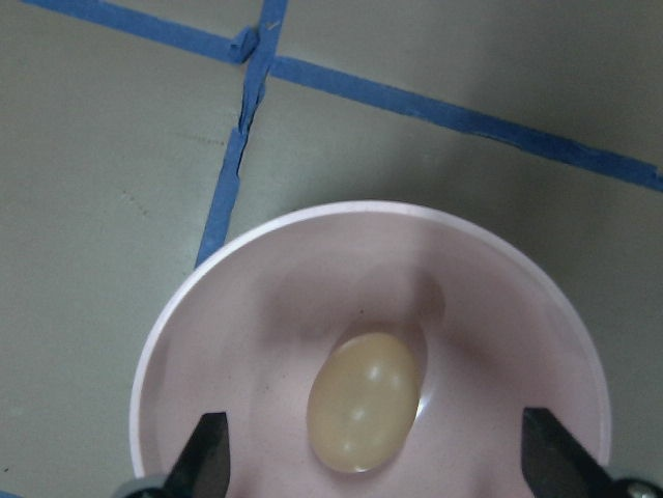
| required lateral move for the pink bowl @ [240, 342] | left |
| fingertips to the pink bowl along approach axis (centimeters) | 3.8 |
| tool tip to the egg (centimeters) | 2.2 |
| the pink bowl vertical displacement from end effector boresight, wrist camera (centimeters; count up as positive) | 1.5 |
